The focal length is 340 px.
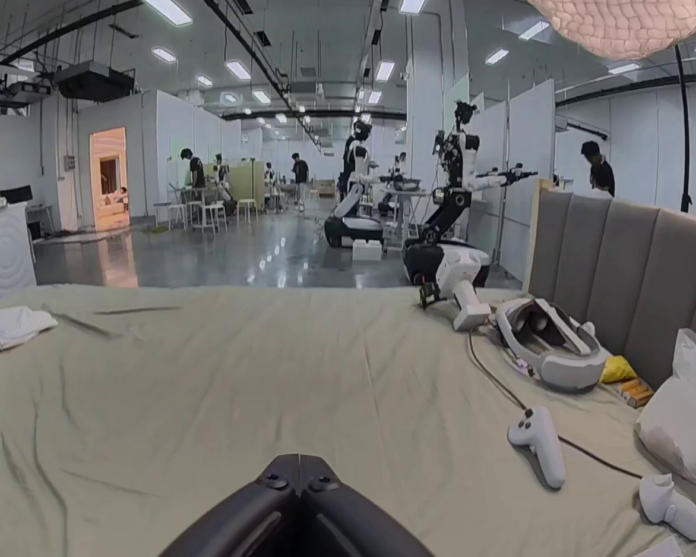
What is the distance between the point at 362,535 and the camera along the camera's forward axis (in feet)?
0.195

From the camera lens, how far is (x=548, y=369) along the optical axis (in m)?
0.520

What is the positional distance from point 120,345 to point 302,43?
757.5 cm

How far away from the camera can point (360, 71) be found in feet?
21.351

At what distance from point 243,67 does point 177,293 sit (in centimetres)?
710.4

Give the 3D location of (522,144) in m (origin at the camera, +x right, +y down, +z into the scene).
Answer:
(1.597, -1.217, 2.685)

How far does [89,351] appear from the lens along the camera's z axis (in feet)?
1.767

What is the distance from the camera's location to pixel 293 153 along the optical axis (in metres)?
6.459

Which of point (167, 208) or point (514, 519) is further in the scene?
point (167, 208)

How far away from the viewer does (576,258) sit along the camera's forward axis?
78.8 centimetres

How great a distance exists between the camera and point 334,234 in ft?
13.103

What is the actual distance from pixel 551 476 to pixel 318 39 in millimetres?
7774

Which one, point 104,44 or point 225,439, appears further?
point 104,44

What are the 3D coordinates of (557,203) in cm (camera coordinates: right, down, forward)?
(62.0, -22.8, 86.9)

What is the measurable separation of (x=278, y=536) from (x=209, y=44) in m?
7.850

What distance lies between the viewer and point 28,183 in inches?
179.19

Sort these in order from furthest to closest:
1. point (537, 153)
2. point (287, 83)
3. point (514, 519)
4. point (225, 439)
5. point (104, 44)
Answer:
point (287, 83) > point (104, 44) > point (537, 153) > point (225, 439) > point (514, 519)

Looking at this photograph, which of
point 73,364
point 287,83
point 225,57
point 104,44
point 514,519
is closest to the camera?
point 514,519

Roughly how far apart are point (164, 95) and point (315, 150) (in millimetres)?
3405

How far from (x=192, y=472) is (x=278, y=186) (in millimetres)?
6611

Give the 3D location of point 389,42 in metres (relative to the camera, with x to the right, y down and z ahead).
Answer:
(0.942, -4.619, 5.628)

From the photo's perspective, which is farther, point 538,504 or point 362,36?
point 362,36

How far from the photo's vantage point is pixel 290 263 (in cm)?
330.5
